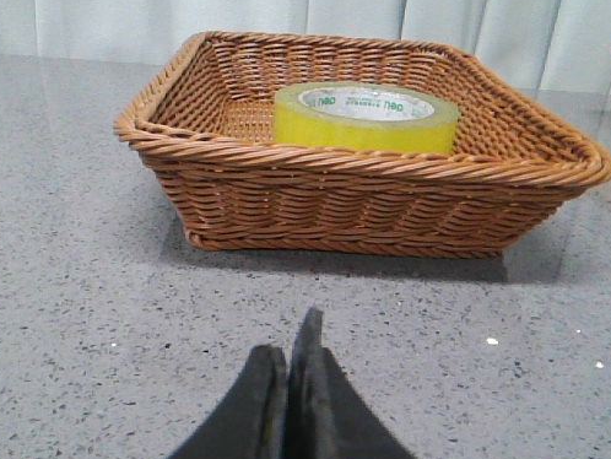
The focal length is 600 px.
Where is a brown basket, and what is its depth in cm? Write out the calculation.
Location: (357, 195)
Edges: (119, 137), (607, 153)
Apparent span = √((607 − 119)² + (153 − 137)²) = 488 px
Actual span ≈ 22.9 cm
Distance from the camera = focal length × actual span / apparent span = 600 × 22.9 / 488 = 28.2 cm
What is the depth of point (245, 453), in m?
0.072
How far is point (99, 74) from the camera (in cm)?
66.4
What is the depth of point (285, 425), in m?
0.099
